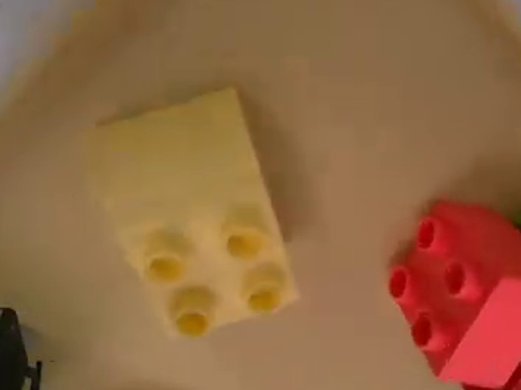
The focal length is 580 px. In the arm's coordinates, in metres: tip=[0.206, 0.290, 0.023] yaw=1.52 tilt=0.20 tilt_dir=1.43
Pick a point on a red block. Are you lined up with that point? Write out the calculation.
Red block: at (473, 289)
Spot straight below the gripper: (249, 244)
Error right in the image ≈ 0.048 m
Error up in the image ≈ -0.015 m
Image right, in the arm's axes = (cos(yaw), sin(yaw)) = (cos(1.52), sin(1.52)) = (0.051, 0.999)
Image up, in the arm's axes = (-sin(yaw), cos(yaw)) = (-0.999, 0.051)
Move = error right * image right + error up * image up = 0.048 * (0.051, 0.999) + (-0.015) * (-0.999, 0.051) = (0.017, 0.047) m
Goal = tip + move = (0.206, 0.290) + (0.017, 0.047) = (0.223, 0.337) m
Length of the move = sqrt(0.017^2 + 0.047^2) = 0.050 m
Lined up (within 0.02 m)? 0.050 >= 0.02, so no
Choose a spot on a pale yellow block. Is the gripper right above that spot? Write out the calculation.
Pale yellow block: at (194, 207)
Spot straight below the gripper: (249, 244)
Error right in the image ≈ -0.010 m
Error up in the image ≈ 0.007 m
Image right, in the arm's axes = (cos(yaw), sin(yaw)) = (cos(1.52), sin(1.52)) = (0.051, 0.999)
Image up, in the arm's axes = (-sin(yaw), cos(yaw)) = (-0.999, 0.051)
Move = error right * image right + error up * image up = -0.010 * (0.051, 0.999) + 0.007 * (-0.999, 0.051) = (-0.008, -0.010) m
Goal = tip + move = (0.206, 0.290) + (-0.008, -0.010) = (0.198, 0.280) m
Length of the move = sqrt((-0.008)^2 + (-0.010)^2) = 0.013 m
Lined up (within 0.02 m)? 0.013 < 0.02, so yes
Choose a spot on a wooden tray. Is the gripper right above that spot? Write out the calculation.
Wooden tray: at (348, 12)
Spot straight below the gripper: (249, 244)
Error right in the image ≈ 0.025 m
Error up in the image ≈ 0.041 m
Image right, in the arm's axes = (cos(yaw), sin(yaw)) = (cos(1.52), sin(1.52)) = (0.051, 0.999)
Image up, in the arm's axes = (-sin(yaw), cos(yaw)) = (-0.999, 0.051)
Move = error right * image right + error up * image up = 0.025 * (0.051, 0.999) + 0.041 * (-0.999, 0.051) = (-0.040, 0.027) m
Goal = tip + move = (0.206, 0.290) + (-0.040, 0.027) = (0.166, 0.317) m
Length of the move = sqrt((-0.040)^2 + 0.027^2) = 0.048 m
Lined up (within 0.02 m)? 0.048 >= 0.02, so no
